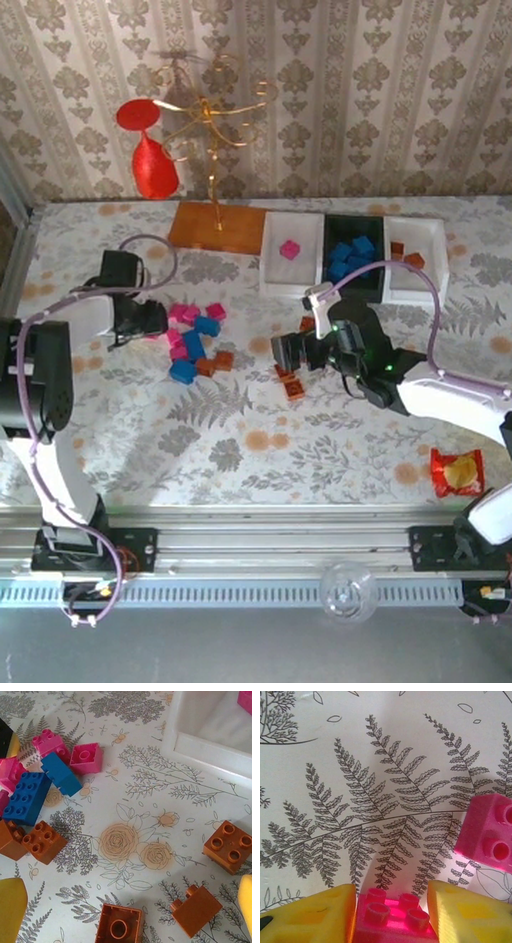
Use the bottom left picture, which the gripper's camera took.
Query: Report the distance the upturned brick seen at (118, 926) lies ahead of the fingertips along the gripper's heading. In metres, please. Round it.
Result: The upturned brick seen at (118, 926): 0.05 metres.
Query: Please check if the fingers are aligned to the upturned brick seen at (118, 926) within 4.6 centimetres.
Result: no
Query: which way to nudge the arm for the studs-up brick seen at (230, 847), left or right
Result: Easy: right.
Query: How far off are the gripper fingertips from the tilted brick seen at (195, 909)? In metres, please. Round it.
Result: That's about 0.09 metres.
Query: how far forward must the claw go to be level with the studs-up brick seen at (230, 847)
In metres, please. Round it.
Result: The studs-up brick seen at (230, 847) is 0.08 metres ahead.
